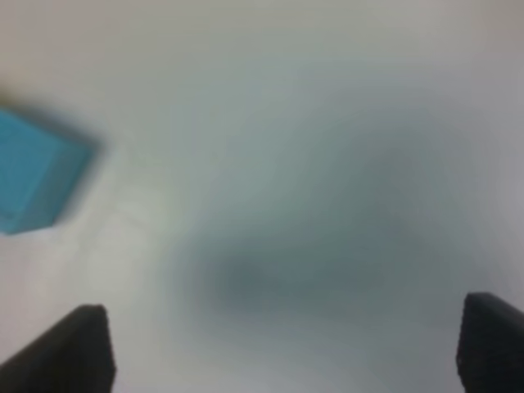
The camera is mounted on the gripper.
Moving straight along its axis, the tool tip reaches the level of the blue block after 3.5 inches.
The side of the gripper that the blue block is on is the left.
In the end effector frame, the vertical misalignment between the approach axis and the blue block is 0.4 inches up.
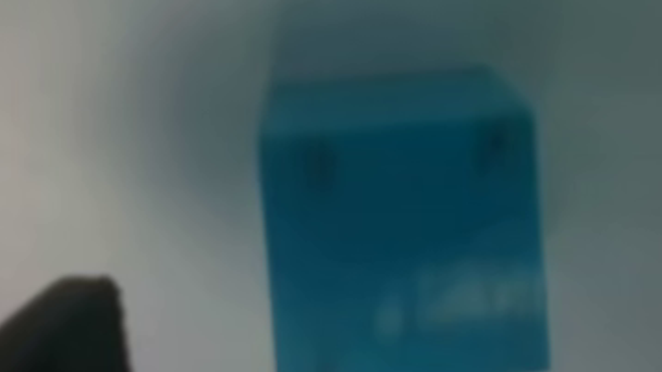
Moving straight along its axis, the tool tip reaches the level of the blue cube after 1.5 inches.
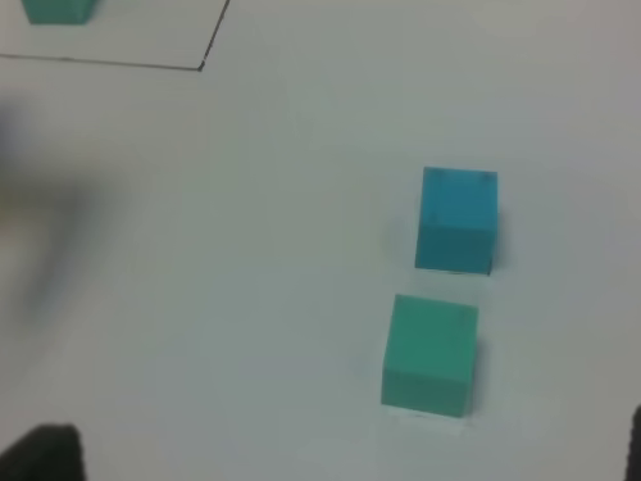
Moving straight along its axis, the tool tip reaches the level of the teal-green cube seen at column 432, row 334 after 8.7 inches.
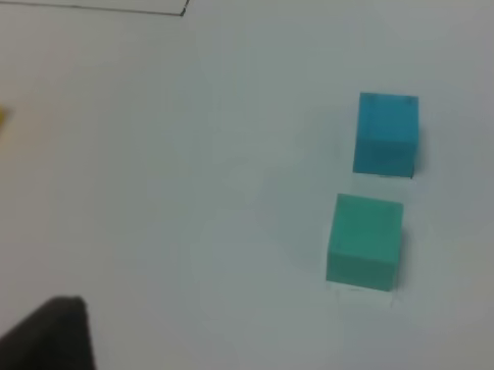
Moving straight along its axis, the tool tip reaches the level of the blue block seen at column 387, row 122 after 11.3 inches.
